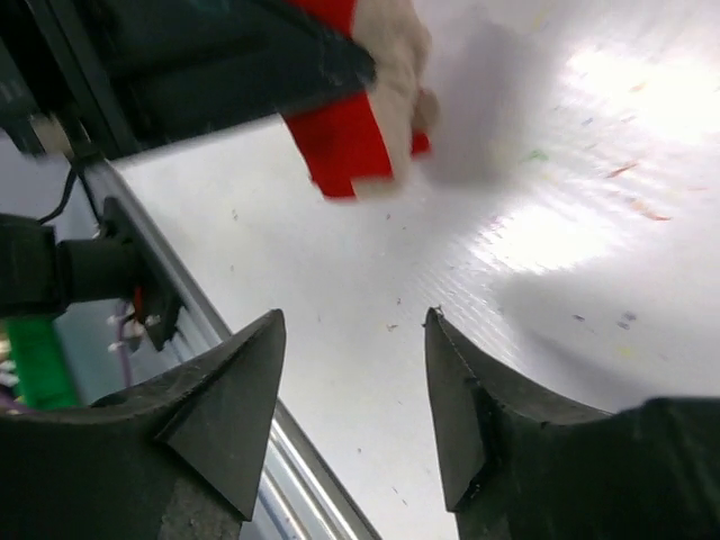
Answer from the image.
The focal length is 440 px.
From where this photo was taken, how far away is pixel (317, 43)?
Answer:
Approximately 13.6 cm.
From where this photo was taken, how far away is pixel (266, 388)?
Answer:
Approximately 12.3 cm.
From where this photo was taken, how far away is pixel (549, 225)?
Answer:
Approximately 17.1 cm.
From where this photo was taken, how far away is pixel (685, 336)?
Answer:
Approximately 14.2 cm.
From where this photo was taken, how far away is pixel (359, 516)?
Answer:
Approximately 25.8 cm.
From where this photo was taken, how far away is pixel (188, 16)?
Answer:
Approximately 12.5 cm.
